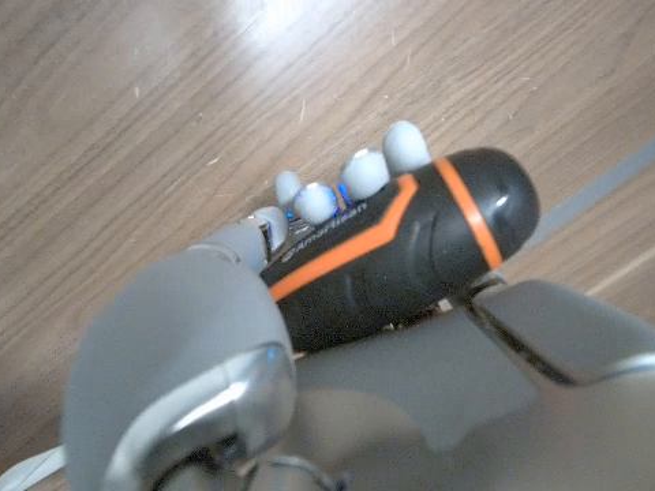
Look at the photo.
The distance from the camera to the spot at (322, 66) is 18.7 cm.
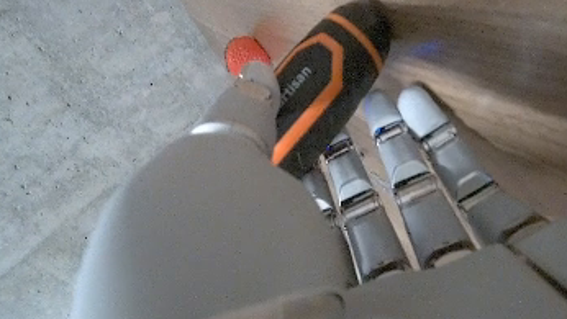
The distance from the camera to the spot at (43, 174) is 82.5 cm.
